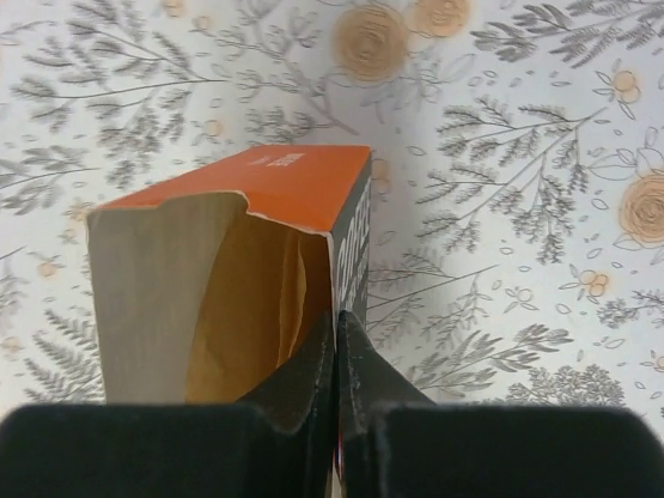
Tell me if pixel <165, 132> is nearer to the camera than 560 mm.
Answer:
yes
Depth to pixel <605, 267>, please.
Answer:
265 mm
Depth of pixel <433, 380> from the viewer?
Answer:
283 mm
What's the camera's distance to pixel <377, 90>?
Answer:
256 mm
